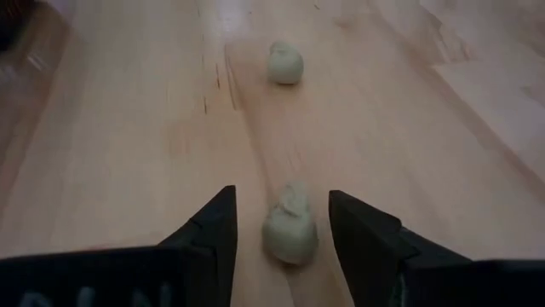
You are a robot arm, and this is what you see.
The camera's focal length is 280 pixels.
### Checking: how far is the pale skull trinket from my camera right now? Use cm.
10.4

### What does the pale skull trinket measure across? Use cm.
2.1

